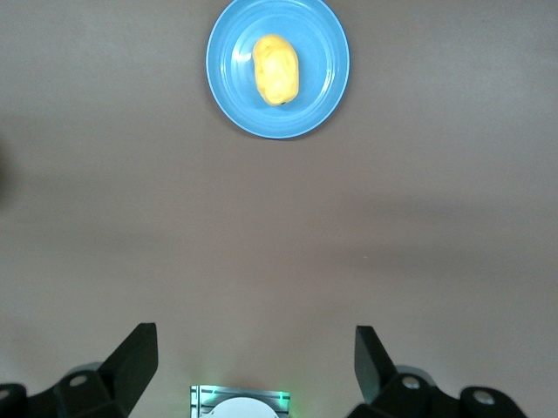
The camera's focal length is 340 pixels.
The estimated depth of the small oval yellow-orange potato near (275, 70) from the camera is 44 centimeters.
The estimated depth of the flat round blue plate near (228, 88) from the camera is 49 centimeters.
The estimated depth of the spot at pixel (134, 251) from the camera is 57 centimeters.
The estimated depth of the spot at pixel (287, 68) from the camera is 44 centimeters.
